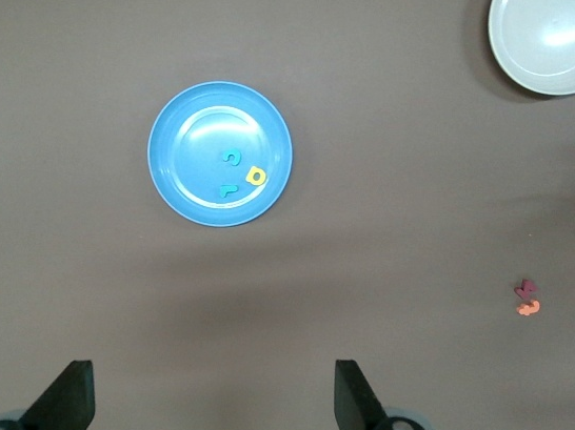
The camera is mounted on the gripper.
depth of the blue plate at (220, 142)
In meters, please. No need to be exact. Tell me briefly.
Maybe 0.57 m.
